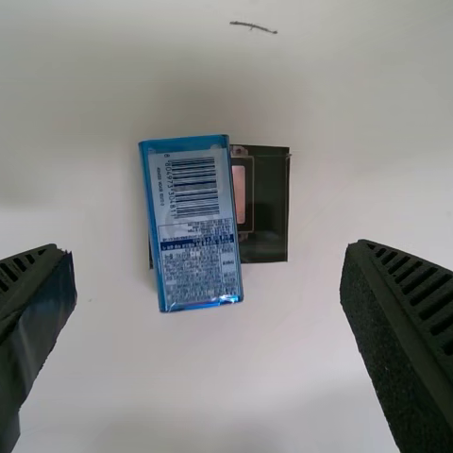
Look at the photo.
how big is the blue box lengthwise
Measure in mm.
Answer: Around 75 millimeters long.
Can I get the width of the blue box? Measure in mm.
Answer: Roughly 38 millimeters.
